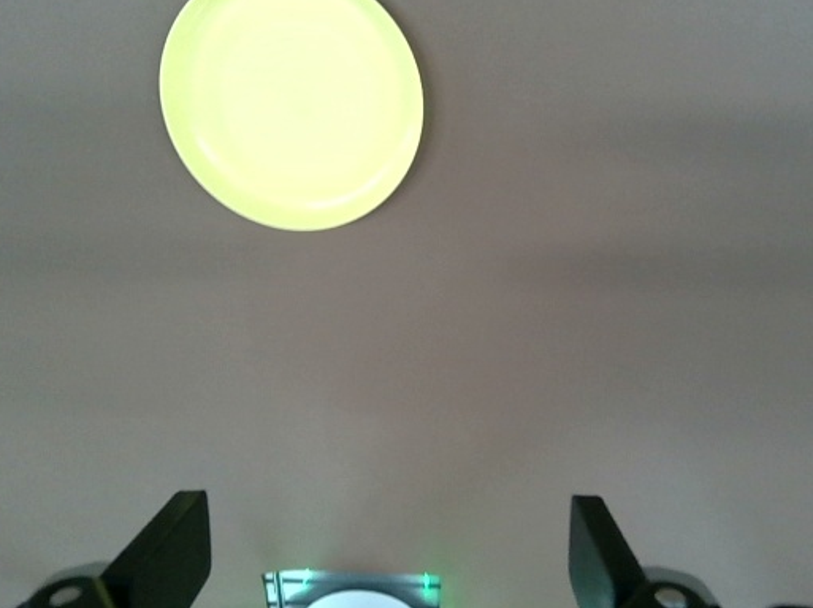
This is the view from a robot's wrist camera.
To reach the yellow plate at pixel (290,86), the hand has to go left.
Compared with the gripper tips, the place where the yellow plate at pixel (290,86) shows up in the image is higher.
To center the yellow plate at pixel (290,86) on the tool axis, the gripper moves 9.1 cm to the left and 17.1 cm up.
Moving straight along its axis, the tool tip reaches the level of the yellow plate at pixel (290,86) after 29.7 cm.
